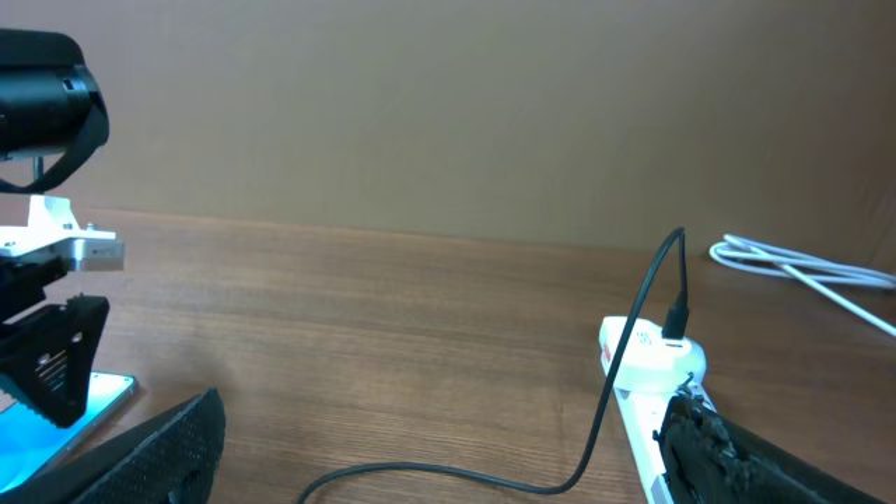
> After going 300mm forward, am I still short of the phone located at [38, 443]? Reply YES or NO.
NO.
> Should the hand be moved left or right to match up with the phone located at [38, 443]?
Looks like left.
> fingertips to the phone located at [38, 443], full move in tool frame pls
Move the gripper 263mm to the left, 163mm down and 140mm forward.
